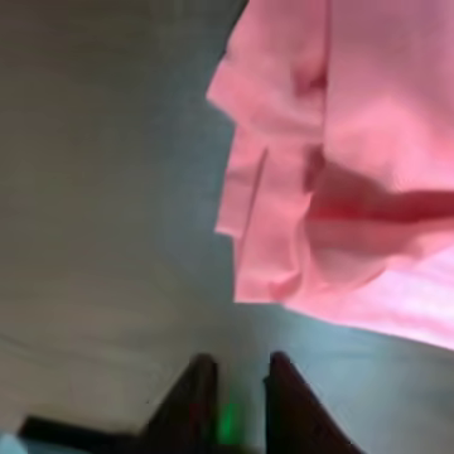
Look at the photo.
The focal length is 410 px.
[request] Horizontal and vertical move so the jaws point at the pink cloth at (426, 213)?
[reply] right 6.7 centimeters, up 1.5 centimeters
[request] How far from the camera would you say the pink cloth is?
[reply] approximately 14.0 centimeters
